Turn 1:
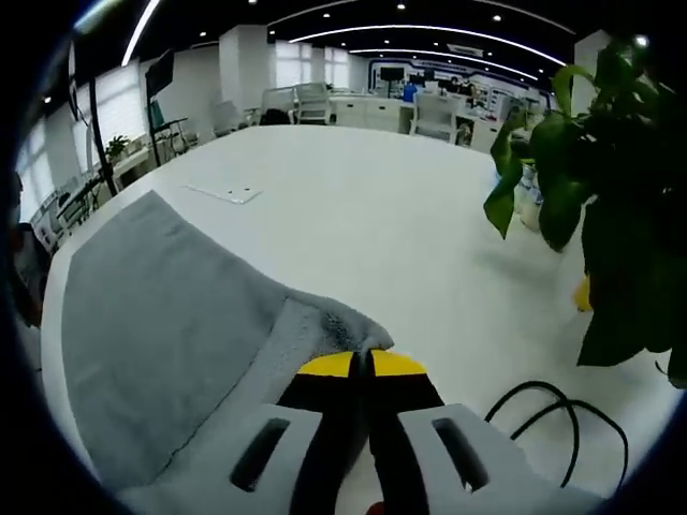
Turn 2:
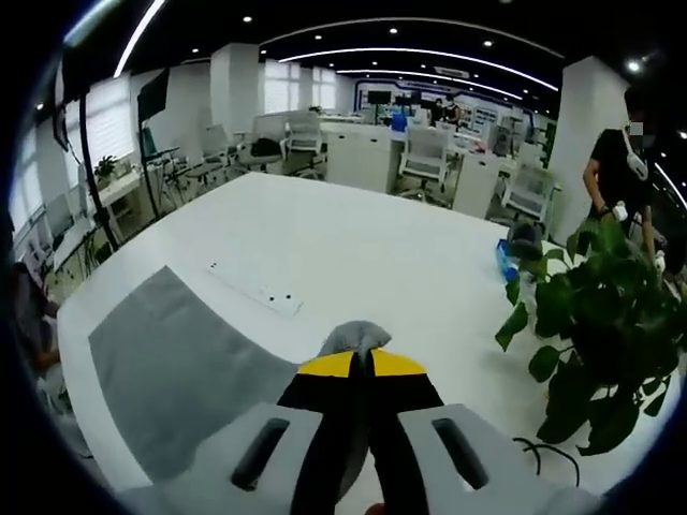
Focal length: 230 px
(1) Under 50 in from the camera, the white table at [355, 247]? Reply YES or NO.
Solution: YES.
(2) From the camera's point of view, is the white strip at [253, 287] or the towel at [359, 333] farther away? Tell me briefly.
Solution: That would be the white strip.
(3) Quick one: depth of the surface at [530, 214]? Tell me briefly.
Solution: It's roughly 72.1 in from the lens.
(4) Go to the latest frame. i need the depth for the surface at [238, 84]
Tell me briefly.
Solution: About 116.9 in.
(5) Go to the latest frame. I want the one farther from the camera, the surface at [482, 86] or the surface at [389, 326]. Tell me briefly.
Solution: Probably the surface at [482, 86].
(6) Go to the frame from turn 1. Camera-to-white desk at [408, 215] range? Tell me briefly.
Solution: Somewhere near 12.0 in.
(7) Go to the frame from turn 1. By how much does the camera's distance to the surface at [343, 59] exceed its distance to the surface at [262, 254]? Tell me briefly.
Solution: It's 189.7 in farther away.
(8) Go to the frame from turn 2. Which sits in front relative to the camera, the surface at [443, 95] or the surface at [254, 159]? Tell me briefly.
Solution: The surface at [254, 159] is closer to the camera.
